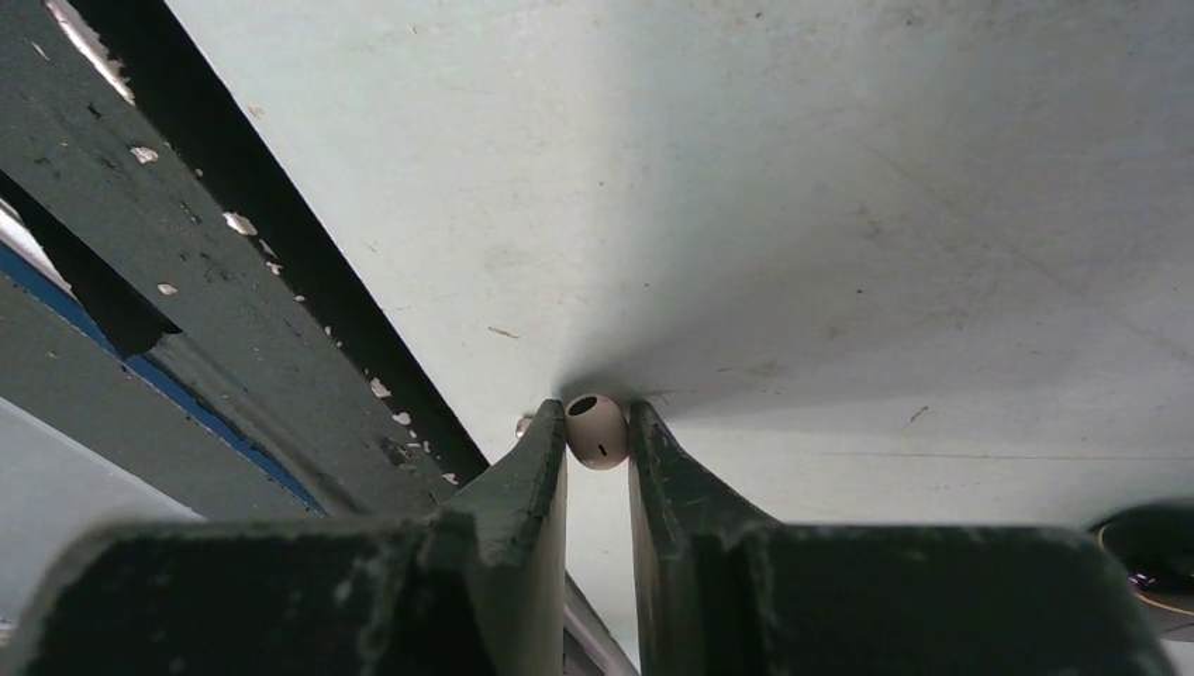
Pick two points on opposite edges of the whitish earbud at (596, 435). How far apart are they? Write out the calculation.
True span: about 1.8 cm
Endpoints: (594, 393), (599, 469)
Span in pixels = sqrt((599 - 594)^2 + (469 - 393)^2) = 76 px
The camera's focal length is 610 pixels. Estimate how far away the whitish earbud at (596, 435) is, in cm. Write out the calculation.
Depth = focal length * true span / span in pixels = 610 * 1.8 / 76 = 14.4 cm
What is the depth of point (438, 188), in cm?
10.5
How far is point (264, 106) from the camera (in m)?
0.096
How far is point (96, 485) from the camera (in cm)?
22.5
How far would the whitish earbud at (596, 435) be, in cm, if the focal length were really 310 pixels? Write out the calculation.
Depth = focal length * true span / span in pixels = 310 * 1.8 / 76 = 7.3 cm
